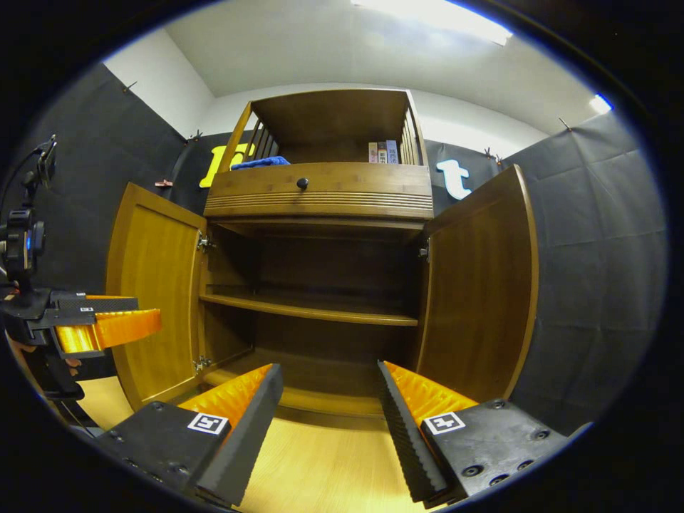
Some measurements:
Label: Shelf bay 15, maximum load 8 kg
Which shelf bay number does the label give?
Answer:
The label gives shelf bay 15.
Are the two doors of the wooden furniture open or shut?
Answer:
Open
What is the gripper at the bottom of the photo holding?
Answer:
Nothing
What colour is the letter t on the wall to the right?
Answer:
Light blue
Taking the wooden shoe cabinet at pixel [320, 192] as the reference, how far behind it is pixel [197, 183] in depth? Use inches. Return JSON.
Answer:
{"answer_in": 19}
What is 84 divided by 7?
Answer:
12
What is the distance between the camera and pixel [495, 261]? Use inches. Return JSON.
Answer:
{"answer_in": 9}
dist the wooden shoe cabinet at pixel [320, 192] to pixel [298, 320]? Use inches. Return JSON.
Answer:
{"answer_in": 23}
From where this photo was taken, how far away is pixel [255, 302]? Use inches. Return JSON.
Answer:
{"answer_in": 21}
